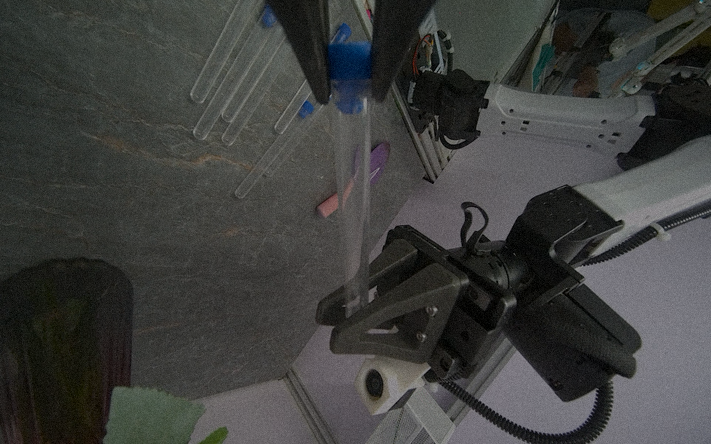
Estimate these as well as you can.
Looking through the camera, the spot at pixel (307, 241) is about 0.505 metres away.
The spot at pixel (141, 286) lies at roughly 0.330 metres from the camera.
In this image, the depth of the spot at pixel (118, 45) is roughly 0.214 metres.
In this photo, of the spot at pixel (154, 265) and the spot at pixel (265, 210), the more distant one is the spot at pixel (265, 210).
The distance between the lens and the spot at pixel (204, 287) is 0.396 metres.
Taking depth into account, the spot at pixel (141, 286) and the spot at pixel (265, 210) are 0.184 metres apart.
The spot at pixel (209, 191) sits 0.327 metres from the camera.
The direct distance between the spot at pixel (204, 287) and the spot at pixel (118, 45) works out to 0.300 metres.
